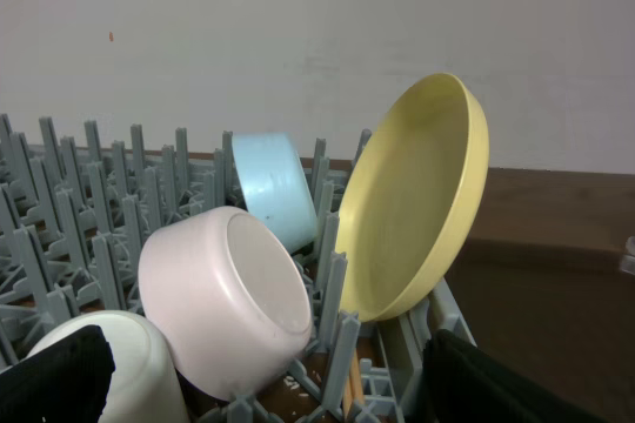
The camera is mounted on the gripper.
If something struck the white bowl at pixel [221, 286] on its right as seen in the photo, would the white bowl at pixel [221, 286] move toward the edge or the middle of the frame? Answer in JSON.
Answer: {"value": "the edge"}
To get rid of the white bowl at pixel [221, 286] with a single half-width crop, which side should I cut away, left or right? Answer in JSON.
Answer: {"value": "left"}
